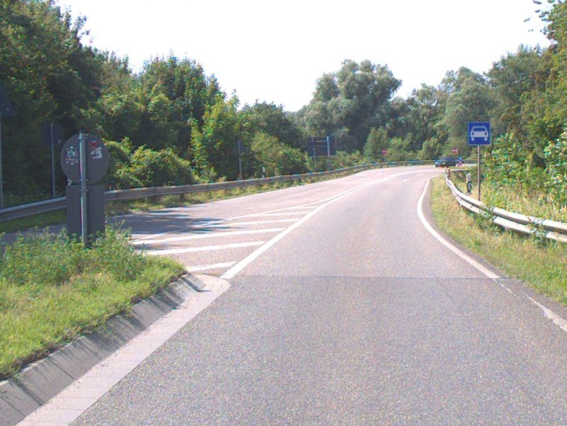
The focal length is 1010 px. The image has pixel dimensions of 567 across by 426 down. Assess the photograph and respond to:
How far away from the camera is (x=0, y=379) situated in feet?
21.1

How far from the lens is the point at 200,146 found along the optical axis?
67311 millimetres

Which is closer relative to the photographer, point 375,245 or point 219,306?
point 219,306

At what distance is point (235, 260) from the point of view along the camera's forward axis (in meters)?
15.5

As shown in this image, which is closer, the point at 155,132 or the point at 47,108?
the point at 47,108

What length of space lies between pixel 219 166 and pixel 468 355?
198ft

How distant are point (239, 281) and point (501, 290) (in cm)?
324

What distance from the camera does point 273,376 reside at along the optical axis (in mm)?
7332

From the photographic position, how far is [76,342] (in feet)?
25.4

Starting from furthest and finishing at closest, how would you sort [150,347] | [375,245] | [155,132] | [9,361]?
[155,132], [375,245], [150,347], [9,361]

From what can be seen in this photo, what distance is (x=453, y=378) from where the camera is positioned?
704 centimetres

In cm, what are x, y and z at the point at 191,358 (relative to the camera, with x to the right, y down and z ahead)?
(-70, 106, 792)

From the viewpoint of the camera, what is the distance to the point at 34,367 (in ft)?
22.6

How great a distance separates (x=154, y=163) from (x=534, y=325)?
1762 inches

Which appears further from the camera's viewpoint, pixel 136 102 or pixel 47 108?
pixel 136 102

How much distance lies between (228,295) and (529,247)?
7.57 metres

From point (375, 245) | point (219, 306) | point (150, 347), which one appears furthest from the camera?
point (375, 245)

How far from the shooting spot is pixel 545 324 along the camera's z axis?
31.2 feet

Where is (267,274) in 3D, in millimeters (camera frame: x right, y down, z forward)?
(-207, 776, 13673)

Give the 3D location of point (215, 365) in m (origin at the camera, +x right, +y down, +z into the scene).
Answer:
(-0.50, 1.07, 7.64)

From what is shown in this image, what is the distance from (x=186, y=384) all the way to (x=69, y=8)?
37.0m

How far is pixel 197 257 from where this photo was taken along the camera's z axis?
52.3 ft

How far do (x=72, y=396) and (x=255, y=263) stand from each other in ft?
27.8
